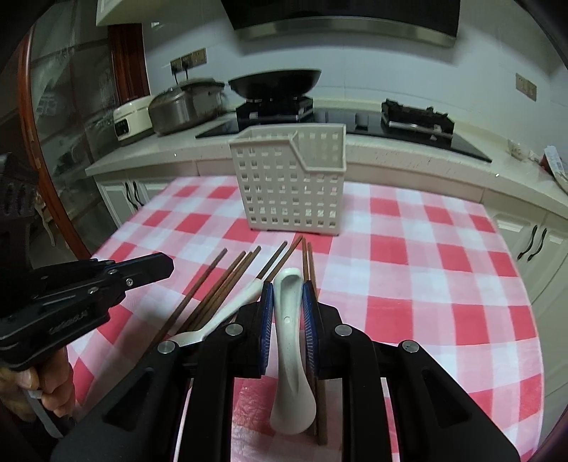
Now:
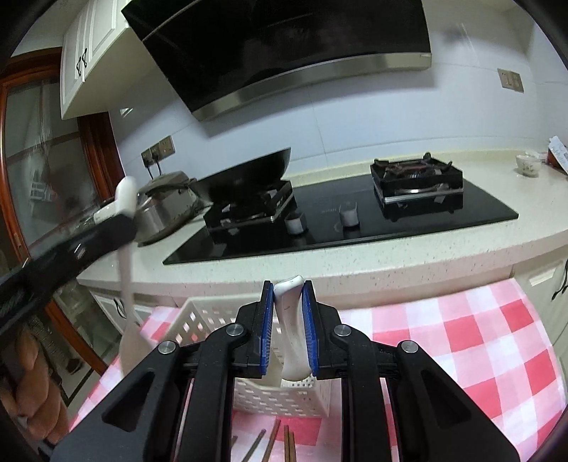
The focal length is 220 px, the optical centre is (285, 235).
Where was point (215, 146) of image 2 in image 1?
[247, 62]
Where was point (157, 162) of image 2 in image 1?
[186, 70]
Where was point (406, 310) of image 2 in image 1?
[395, 192]
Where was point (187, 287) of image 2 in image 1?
[222, 148]
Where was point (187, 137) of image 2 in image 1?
[221, 51]
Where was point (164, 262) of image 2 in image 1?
[195, 137]
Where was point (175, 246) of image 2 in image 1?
[202, 131]
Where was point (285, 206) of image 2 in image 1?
[305, 115]
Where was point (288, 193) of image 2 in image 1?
[309, 107]
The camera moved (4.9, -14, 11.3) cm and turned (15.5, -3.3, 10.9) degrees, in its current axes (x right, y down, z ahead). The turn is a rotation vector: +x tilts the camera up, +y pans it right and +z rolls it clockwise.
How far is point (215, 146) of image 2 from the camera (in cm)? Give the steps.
Same point in image 1: (247, 62)
Lens distortion: too large to triangulate
Depth by eye ~ 86.9 cm
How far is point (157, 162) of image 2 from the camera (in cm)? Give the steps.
Same point in image 1: (186, 70)
Lens distortion: too large to triangulate
Depth by eye ~ 97.5 cm
